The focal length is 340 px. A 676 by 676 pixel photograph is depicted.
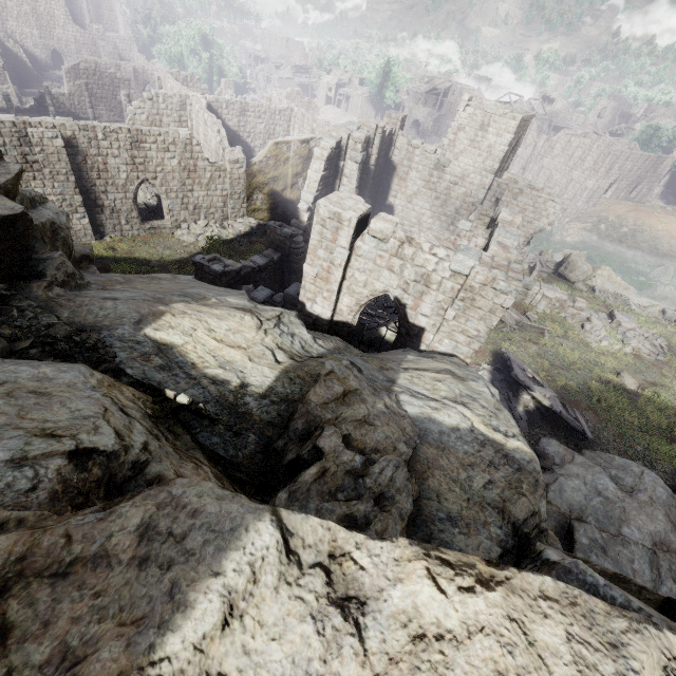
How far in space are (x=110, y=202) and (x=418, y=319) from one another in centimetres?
2115

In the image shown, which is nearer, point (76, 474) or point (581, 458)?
point (76, 474)

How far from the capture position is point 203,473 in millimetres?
3389

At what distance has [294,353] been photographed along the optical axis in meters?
6.12

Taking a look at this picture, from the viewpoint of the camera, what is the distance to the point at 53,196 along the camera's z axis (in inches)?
749

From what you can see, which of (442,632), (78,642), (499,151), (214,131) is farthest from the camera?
(499,151)

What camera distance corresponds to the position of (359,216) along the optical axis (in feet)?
31.3

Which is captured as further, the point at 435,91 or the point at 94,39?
the point at 435,91

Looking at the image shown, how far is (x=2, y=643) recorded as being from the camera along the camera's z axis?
1179mm

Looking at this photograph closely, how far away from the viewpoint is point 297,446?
12.6 ft

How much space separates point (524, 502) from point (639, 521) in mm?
9180

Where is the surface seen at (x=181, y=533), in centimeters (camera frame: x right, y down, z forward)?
(-74, 93, 160)

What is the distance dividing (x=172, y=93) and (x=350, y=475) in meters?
33.8

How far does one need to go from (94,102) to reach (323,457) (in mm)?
53368

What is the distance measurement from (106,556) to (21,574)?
0.90 ft

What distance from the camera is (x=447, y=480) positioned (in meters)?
4.57

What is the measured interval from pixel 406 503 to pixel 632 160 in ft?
205

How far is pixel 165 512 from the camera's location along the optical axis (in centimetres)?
165

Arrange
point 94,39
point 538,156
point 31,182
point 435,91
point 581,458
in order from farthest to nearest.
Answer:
point 435,91 → point 94,39 → point 538,156 → point 31,182 → point 581,458

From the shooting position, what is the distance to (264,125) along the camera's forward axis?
105 feet

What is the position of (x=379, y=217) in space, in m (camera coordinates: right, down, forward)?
(1.20, -3.47, 9.70)

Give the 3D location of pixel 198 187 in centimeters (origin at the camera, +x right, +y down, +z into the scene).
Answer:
(-957, -1029, 2311)

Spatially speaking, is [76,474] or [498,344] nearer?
[76,474]
